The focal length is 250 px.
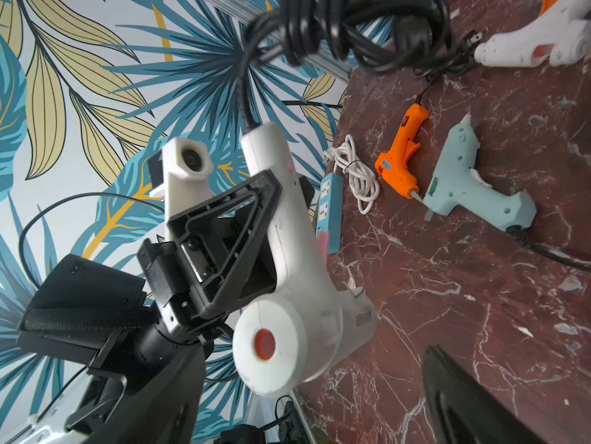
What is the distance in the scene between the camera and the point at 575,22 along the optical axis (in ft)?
0.640

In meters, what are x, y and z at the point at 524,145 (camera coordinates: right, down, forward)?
(0.228, -0.071, 0.232)

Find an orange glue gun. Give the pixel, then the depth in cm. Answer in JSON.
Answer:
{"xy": [399, 154], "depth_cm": 36.6}

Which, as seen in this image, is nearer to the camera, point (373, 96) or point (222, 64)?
point (373, 96)

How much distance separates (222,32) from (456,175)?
60.4 cm

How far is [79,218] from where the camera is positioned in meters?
0.543

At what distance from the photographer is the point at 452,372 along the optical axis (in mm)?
75

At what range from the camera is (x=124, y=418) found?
66 mm

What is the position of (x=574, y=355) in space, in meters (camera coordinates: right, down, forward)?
(0.207, 0.092, 0.173)

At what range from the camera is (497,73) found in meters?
0.273

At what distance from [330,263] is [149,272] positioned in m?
0.386

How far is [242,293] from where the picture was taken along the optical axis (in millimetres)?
174

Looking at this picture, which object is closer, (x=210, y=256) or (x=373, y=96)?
(x=210, y=256)

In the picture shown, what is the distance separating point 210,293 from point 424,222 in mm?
282

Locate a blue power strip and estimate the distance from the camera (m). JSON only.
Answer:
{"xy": [329, 204], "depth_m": 0.512}

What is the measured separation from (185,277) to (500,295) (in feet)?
0.893

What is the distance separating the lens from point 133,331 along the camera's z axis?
8.94 inches

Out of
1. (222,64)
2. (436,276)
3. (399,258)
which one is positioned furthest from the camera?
(222,64)

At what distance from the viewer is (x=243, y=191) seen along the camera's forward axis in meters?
0.158
